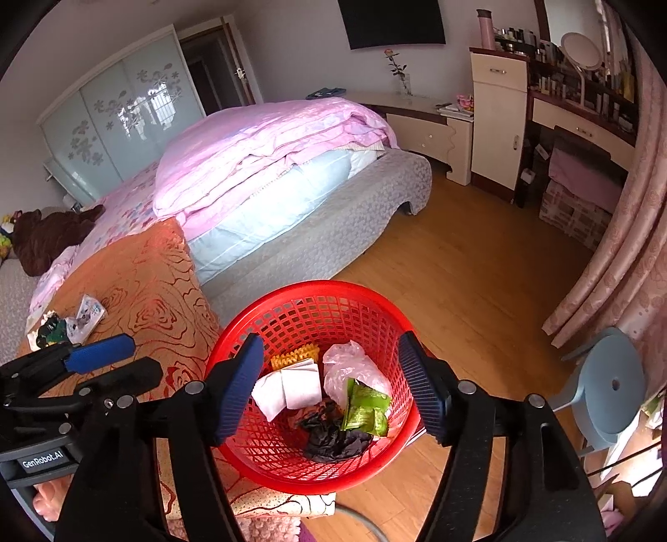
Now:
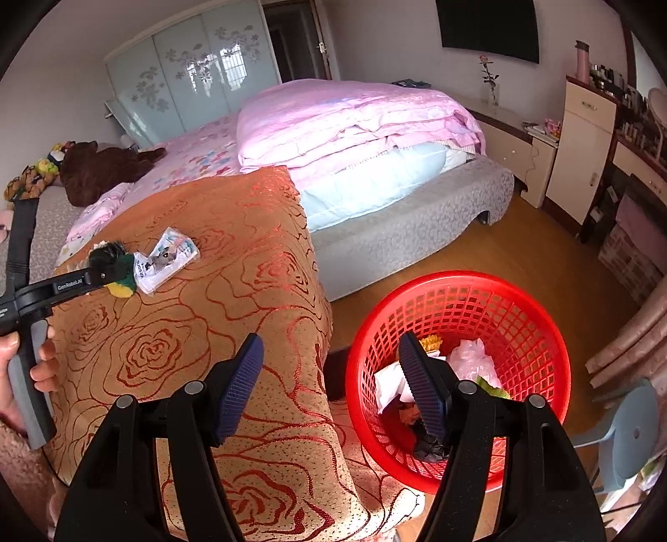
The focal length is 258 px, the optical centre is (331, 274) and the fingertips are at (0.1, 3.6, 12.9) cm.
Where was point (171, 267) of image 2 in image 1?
[88, 325]
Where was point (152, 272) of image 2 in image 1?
[77, 331]
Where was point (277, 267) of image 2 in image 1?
[147, 312]
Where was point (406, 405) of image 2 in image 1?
[292, 412]
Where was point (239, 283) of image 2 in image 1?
[126, 329]
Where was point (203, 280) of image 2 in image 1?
[109, 331]
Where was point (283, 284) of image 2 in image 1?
[149, 325]
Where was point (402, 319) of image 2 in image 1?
[260, 335]
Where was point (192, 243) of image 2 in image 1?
[99, 304]
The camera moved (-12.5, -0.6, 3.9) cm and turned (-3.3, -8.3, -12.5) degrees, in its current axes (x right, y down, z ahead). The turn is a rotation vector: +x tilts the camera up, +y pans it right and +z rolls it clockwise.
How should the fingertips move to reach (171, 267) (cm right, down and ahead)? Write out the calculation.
In image 1: (88, 325)
Lens distortion: too large to triangulate
Depth by eye ≈ 21.7 cm
Right of the camera ≈ -15.7 cm
Down from the camera ≈ -0.7 cm
Offset = (right, down, depth) - fingertips = (-15.7, -0.7, 21.7) - (0.1, 3.6, 12.9) = (-15.8, -4.3, 8.8) cm
Would the fingertips close on that exact spot? no
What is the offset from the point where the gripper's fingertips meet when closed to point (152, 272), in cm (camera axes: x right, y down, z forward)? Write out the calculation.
In image 1: (77, 331)
Lens distortion: too large to triangulate
Depth by eye ≈ 20.6 cm
Right of the camera ≈ -17.4 cm
Down from the camera ≈ -0.2 cm
Offset = (right, down, depth) - fingertips = (-17.4, -0.2, 20.6) - (0.1, 3.6, 12.9) = (-17.5, -3.8, 7.7) cm
Would the fingertips close on that exact spot? no
